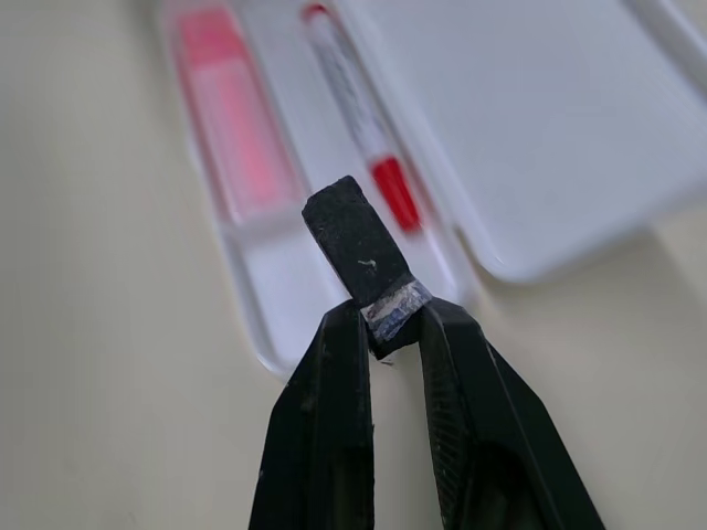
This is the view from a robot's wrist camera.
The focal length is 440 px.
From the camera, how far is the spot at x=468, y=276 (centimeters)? 17.5 cm
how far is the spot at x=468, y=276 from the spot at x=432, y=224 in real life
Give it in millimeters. 26 mm
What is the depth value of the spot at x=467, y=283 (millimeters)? 175 mm
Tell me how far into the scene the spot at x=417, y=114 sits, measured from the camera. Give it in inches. 7.5 in
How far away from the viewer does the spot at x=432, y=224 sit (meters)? 0.182 m
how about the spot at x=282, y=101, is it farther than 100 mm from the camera yes
